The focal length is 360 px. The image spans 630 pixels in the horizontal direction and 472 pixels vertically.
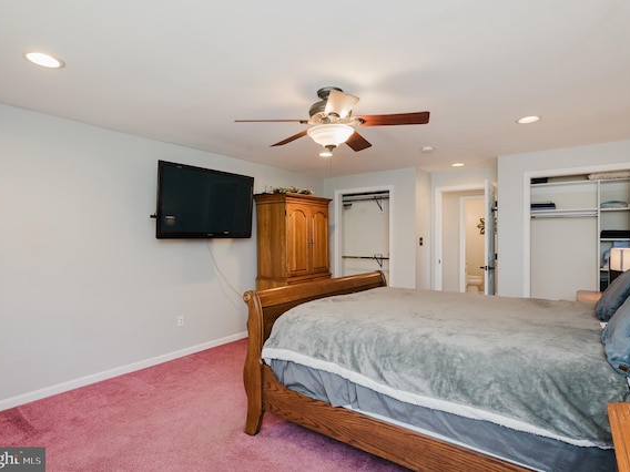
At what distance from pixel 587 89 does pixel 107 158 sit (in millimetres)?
4028

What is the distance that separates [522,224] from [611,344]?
9.80 feet

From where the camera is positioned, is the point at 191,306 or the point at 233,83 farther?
the point at 191,306

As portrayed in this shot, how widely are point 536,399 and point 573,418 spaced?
0.14 m

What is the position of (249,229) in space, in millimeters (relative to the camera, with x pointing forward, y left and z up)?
(4596, 833, 77)

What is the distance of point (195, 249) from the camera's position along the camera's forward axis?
14.1 feet

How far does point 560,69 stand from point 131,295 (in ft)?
13.2

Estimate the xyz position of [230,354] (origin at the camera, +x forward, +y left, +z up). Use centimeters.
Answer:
(417, 97, -136)

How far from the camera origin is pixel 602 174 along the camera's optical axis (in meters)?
4.04

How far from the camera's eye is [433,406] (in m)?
1.75

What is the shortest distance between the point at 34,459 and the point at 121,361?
140 centimetres

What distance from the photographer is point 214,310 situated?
451 centimetres

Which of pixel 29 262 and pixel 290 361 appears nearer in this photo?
pixel 290 361

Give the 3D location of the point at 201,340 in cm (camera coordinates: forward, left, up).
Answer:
(436, 136, -126)

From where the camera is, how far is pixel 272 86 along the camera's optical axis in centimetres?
247

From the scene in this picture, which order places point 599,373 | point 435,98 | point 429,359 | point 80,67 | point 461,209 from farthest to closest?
1. point 461,209
2. point 435,98
3. point 80,67
4. point 429,359
5. point 599,373

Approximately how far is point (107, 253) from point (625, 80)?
4.35 m

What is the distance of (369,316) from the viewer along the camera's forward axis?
2297 mm

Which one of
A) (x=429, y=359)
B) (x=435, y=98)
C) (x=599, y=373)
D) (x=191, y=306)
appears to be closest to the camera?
(x=599, y=373)

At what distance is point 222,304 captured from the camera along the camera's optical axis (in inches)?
181

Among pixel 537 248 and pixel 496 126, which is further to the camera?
pixel 537 248

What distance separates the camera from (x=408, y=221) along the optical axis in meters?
5.24

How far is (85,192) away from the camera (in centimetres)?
338
